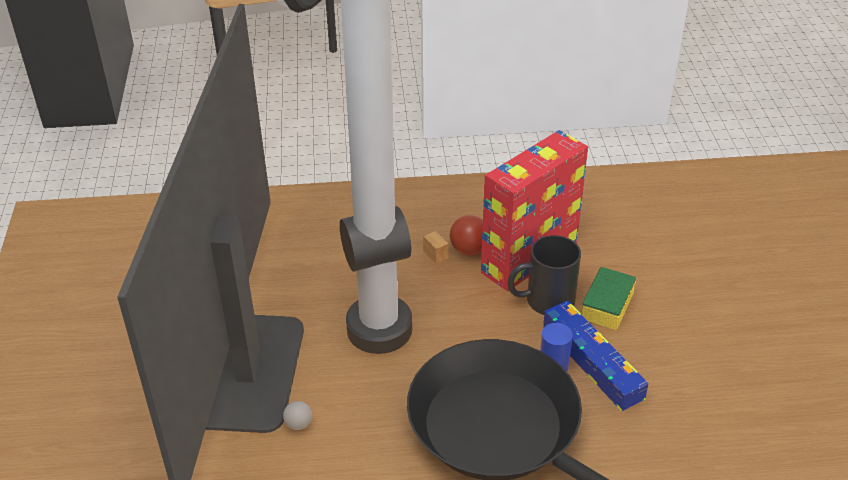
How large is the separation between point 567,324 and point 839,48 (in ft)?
8.239

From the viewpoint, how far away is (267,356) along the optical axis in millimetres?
1564

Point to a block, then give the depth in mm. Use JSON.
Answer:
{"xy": [436, 247], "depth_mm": 1704}

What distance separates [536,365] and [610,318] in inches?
6.12

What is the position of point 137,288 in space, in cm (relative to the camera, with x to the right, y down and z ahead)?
(-29.3, 5.0, 108.0)

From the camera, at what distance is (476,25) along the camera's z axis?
3.000 meters

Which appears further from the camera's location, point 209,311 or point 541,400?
point 541,400

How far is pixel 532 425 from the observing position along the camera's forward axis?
57.97 inches

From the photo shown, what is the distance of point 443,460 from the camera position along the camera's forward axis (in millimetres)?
1379

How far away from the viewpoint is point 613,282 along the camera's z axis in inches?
64.49

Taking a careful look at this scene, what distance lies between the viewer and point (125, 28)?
11.620ft

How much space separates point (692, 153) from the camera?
318.8 centimetres

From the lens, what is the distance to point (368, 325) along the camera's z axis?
1.569 metres

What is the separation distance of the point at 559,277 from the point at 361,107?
452mm

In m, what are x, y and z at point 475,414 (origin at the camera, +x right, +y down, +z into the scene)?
(0.072, 0.246, 1.488)

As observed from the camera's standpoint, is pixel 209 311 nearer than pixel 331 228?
Yes

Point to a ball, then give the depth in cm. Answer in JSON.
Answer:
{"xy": [467, 234], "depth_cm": 169.6}

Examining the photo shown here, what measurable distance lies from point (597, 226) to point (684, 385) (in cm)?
36.2
